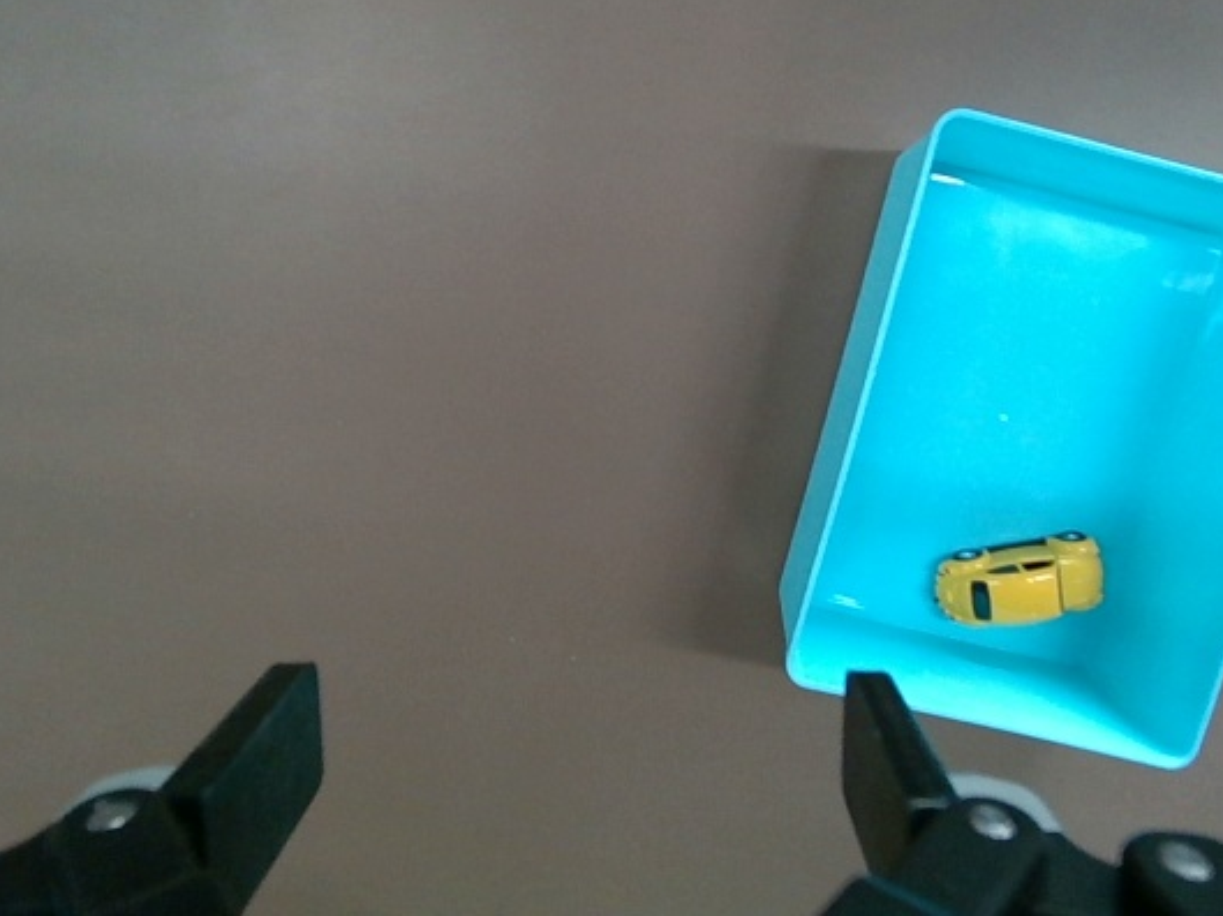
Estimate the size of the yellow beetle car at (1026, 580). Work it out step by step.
Actual size ≈ 10.5 cm
Edges: (936, 597), (1102, 567)
Size in pixels = √((1102 − 936)² + (597 − 567)²) = 169 px
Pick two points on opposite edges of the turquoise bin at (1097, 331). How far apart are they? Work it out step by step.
Actual size ≈ 32.1 cm
Edges: (991, 725), (1146, 158)
Size in pixels = √((1146 − 991)² + (725 − 158)²) = 588 px
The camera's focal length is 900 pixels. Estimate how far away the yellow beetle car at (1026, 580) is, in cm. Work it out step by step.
Distance from the camera = focal length × actual size / size in pixels = 900 × 10.5 / 169 = 55.9 cm
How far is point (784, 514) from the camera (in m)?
0.584
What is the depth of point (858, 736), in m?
0.135
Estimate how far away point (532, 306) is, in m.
0.564
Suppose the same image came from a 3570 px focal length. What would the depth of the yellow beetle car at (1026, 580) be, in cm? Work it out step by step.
Distance from the camera = focal length × actual size / size in pixels = 3570 × 10.5 / 169 = 221.8 cm
